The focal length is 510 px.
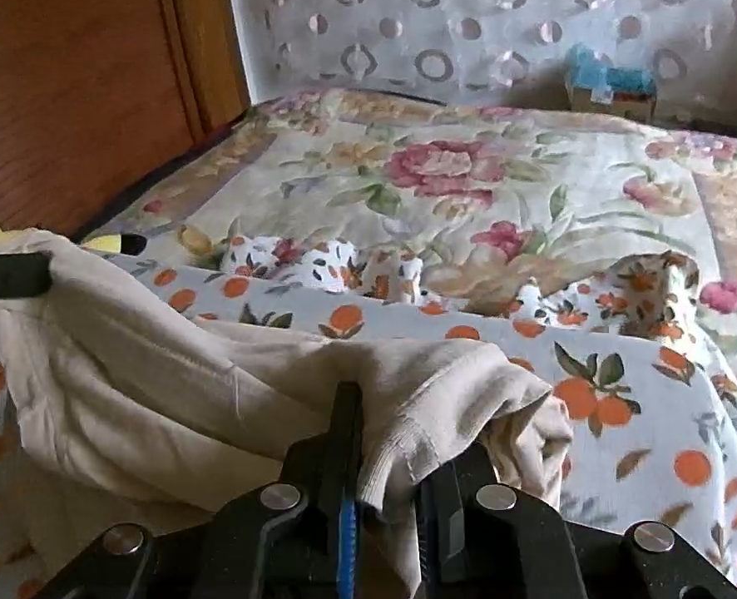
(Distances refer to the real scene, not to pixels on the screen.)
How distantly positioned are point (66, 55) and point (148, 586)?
1.121 meters

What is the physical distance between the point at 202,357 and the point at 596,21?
187.3 centimetres

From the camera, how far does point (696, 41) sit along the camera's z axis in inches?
53.62

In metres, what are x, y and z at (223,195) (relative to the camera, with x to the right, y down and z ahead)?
(-0.303, -0.214, 1.023)

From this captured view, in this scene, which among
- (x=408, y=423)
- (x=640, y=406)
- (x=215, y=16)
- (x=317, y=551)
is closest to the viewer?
(x=317, y=551)

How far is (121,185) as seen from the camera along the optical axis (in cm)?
107.7

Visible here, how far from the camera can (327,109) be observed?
4.280ft

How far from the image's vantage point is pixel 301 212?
0.966m

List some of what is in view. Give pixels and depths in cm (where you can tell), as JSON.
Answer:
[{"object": "stitched hem", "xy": [430, 408]}, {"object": "small box", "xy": [610, 89], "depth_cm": 147.2}]

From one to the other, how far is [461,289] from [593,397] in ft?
1.611

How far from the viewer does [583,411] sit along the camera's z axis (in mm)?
245

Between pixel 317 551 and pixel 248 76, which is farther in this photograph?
pixel 248 76

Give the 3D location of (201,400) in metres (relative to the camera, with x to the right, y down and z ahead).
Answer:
(-0.054, 0.033, 0.158)

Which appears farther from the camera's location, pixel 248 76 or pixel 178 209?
pixel 248 76

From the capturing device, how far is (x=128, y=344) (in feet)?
0.553

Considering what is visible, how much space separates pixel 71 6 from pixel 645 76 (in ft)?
5.671

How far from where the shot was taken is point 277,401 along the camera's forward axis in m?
0.152

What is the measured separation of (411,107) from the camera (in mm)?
1304
